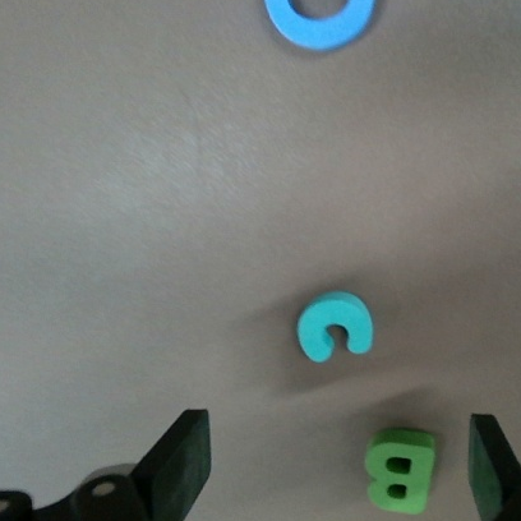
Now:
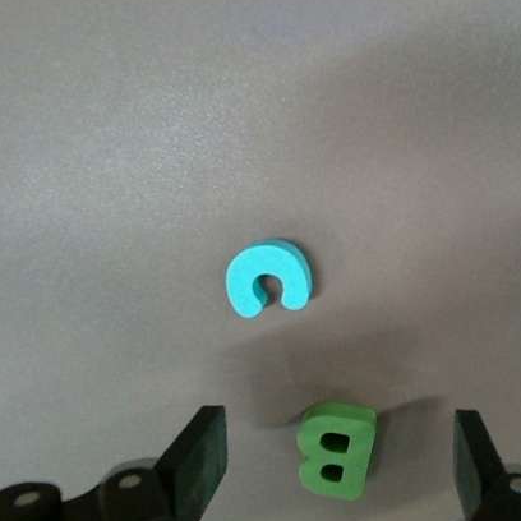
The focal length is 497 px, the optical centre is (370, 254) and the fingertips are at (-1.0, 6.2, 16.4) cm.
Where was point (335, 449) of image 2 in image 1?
[398, 471]
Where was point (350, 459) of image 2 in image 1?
[413, 479]
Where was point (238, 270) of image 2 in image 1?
[308, 321]
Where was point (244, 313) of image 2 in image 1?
[314, 358]
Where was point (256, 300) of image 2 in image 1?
[325, 346]
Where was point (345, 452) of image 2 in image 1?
[408, 473]
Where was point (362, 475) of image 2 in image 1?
[423, 493]
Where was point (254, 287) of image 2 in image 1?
[323, 336]
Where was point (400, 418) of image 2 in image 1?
[456, 441]
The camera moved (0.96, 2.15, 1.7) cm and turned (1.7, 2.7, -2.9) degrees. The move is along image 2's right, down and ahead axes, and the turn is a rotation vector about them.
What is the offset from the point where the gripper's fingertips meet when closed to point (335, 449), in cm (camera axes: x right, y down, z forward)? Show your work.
In image 1: (398, 471)
Lens distortion: small
Corrected for the turn = (398, 471) rotated by (-1.7, -2.7, 2.9) degrees = (363, 489)
Shift in y = 489 − 449 = 40 px
Pixels from centre = 489 − 254 = 235 px
Depth = (focal length × move down − pixels from centre × move ahead) / shift = (497 × 2.15 − 235 × 1.7) / 40 = (1068.55 − 399.5) / 40 = 669.05 / 40 = 16.7 cm
Right of the camera = (x − centre x) × depth / focal length = (335 − 370) × 16.7 / 497 = -1.2 cm
Down from the camera = (y − centre y) × depth / focal length = (449 − 254) × 16.7 / 497 = 6.6 cm
Offset = (right, down, depth) − fingertips = (-1.2, 6.6, 16.7) − (-1.0, 6.2, 16.4) = (-0.2, 0.4, 0.3) cm
Is that point where the fingertips would close? yes
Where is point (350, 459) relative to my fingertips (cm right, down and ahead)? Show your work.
In image 1: (413, 479)
Lens distortion: small
Corrected for the turn = (413, 479) rotated by (-1.7, -2.7, 2.9) degrees = (378, 498)
Shift in y = 498 − 459 = 39 px
Pixels from centre = 498 − 254 = 244 px
Depth = (focal length × move down − pixels from centre × move ahead) / shift = (497 × 2.15 − 244 × 1.7) / 39 = (1068.55 − 414.8) / 39 = 653.75 / 39 = 16.8 cm
Right of the camera = (x − centre x) × depth / focal length = (350 − 370) × 16.8 / 497 = -0.7 cm
Down from the camera = (y − centre y) × depth / focal length = (459 − 254) × 16.8 / 497 = 6.9 cm
Offset = (right, down, depth) − fingertips = (-0.7, 6.9, 16.8) − (-1.0, 6.2, 16.4) = (0.3, 0.7, 0.4) cm
Is that point where the fingertips would close? yes
